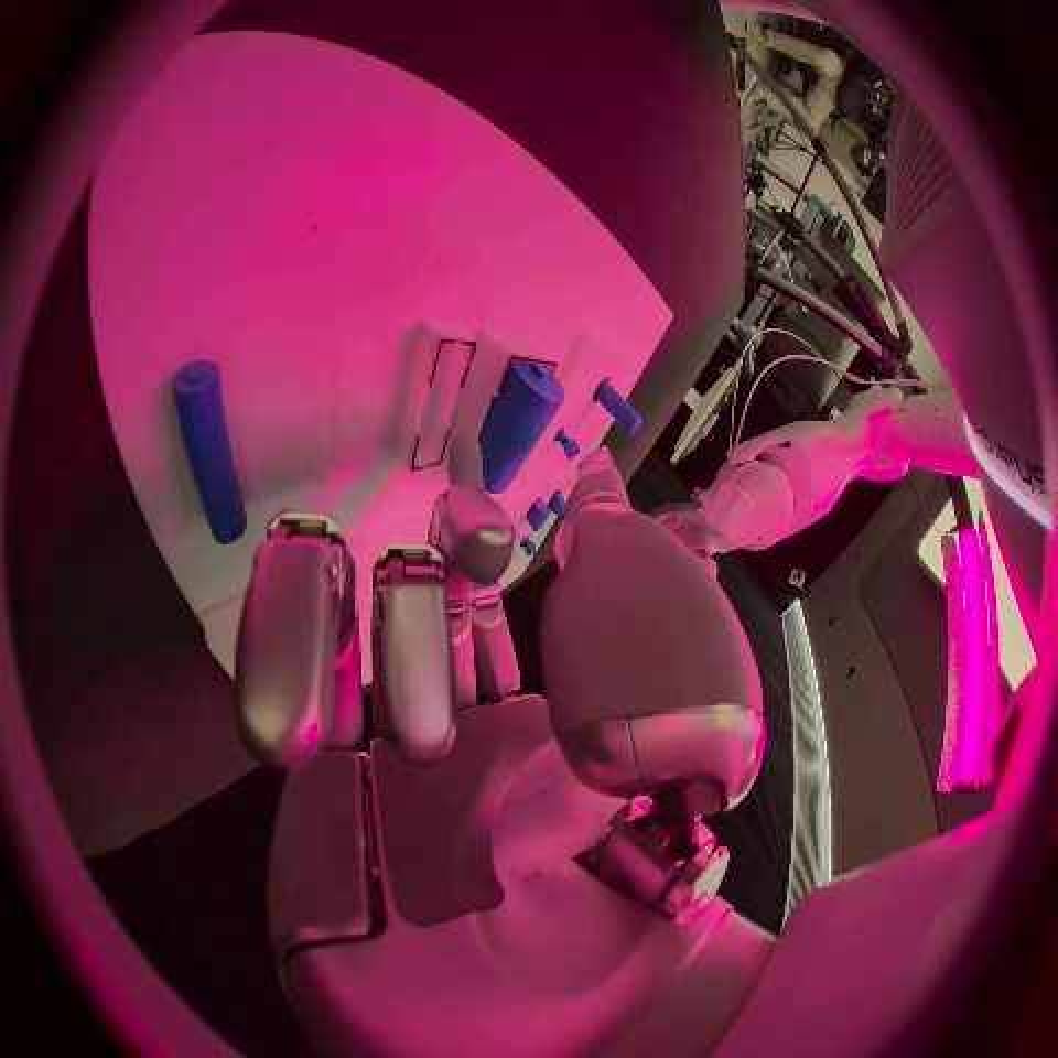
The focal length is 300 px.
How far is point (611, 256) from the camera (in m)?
0.146
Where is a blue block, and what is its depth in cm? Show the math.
Position in the image: (521, 417)
Edges: (488, 413), (538, 436)
Span in pixels = √((538 - 488)² + (436 - 413)²) = 55 px
Real span ≈ 2.7 cm
Distance from the camera = focal length × real span / span in pixels = 300 × 2.7 / 55 = 14.7 cm
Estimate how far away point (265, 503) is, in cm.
9.3
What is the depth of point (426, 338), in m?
0.103
